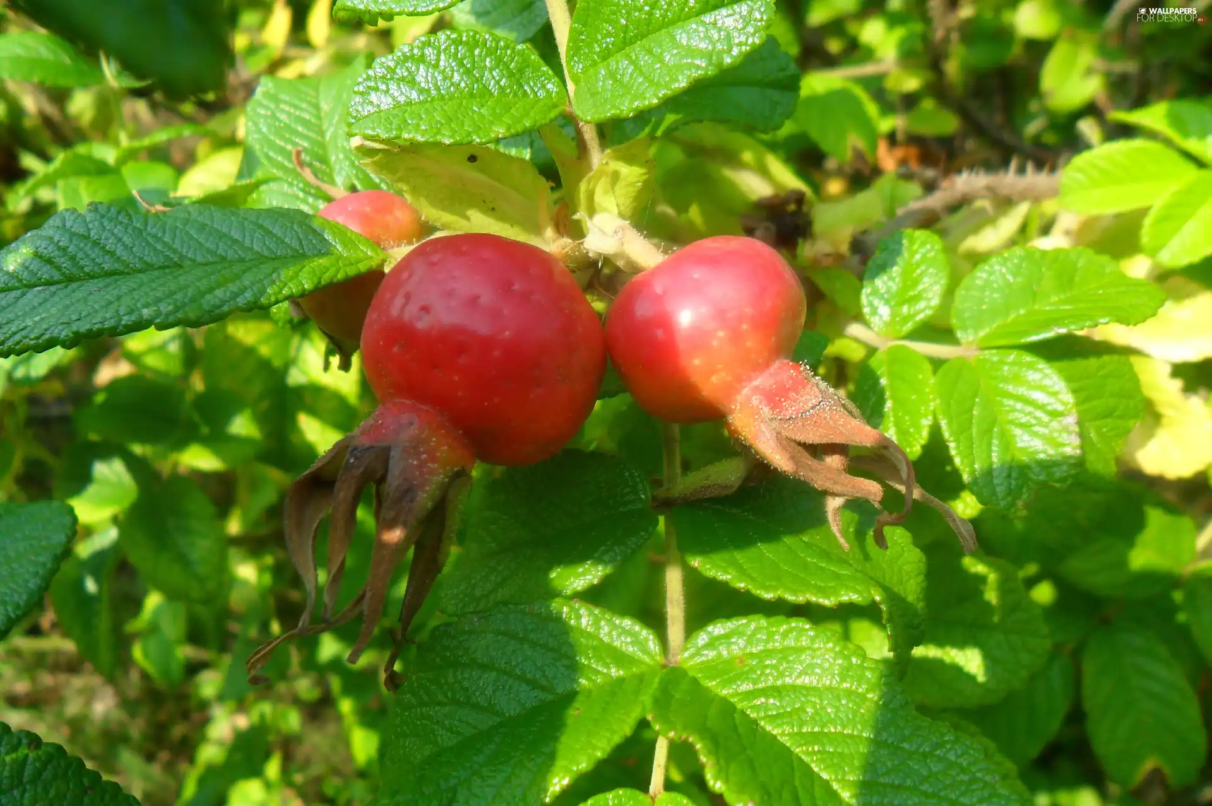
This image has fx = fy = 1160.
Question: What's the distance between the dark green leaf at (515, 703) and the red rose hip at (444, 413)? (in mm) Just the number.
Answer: 34

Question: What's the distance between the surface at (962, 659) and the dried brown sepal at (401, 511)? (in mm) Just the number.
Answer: 88

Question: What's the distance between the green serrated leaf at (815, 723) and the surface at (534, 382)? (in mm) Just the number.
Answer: 46

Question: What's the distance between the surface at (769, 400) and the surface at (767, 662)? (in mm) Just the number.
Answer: 30

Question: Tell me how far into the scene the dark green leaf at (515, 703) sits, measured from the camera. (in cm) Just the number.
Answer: 12.8

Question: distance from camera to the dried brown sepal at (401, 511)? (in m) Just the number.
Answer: 0.117

